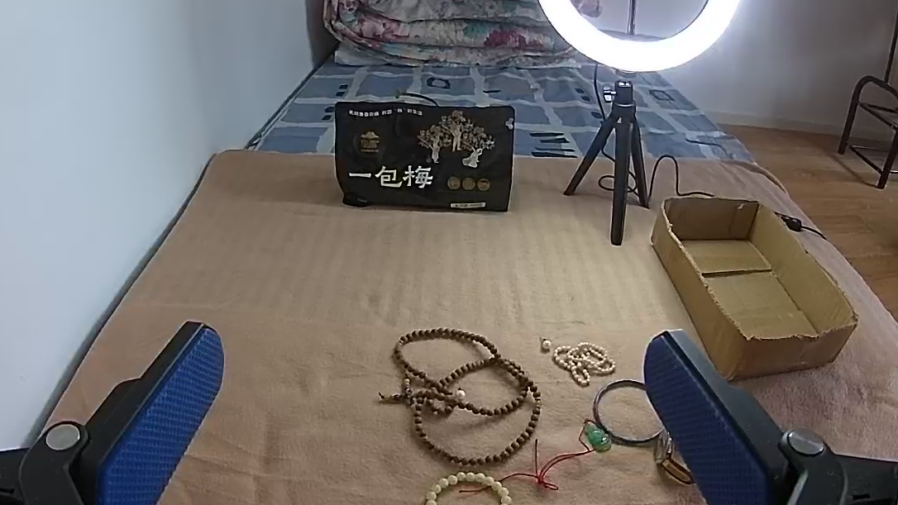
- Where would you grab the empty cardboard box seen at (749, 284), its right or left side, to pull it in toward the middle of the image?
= left
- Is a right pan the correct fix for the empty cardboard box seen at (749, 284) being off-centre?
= yes
